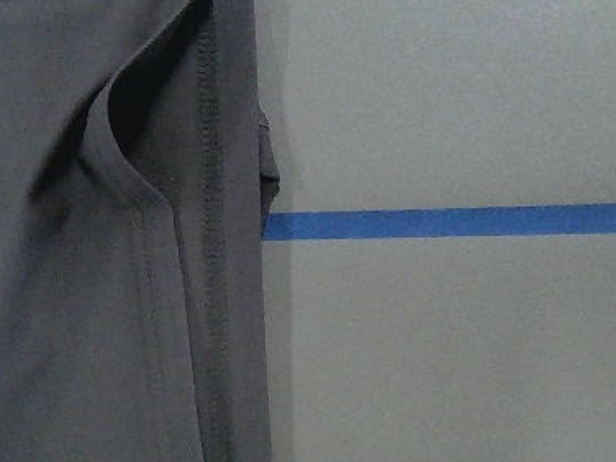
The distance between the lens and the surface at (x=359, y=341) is 10.5 in.
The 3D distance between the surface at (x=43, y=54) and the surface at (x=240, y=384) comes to 5.7 in.
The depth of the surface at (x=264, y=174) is 10.8 in.
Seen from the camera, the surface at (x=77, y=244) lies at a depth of 11.1 in.
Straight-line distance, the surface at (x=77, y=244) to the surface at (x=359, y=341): 4.4 in.
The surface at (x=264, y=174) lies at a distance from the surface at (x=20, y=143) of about 3.8 in.
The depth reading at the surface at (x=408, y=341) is 10.4 in.
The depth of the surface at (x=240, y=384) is 10.6 in.
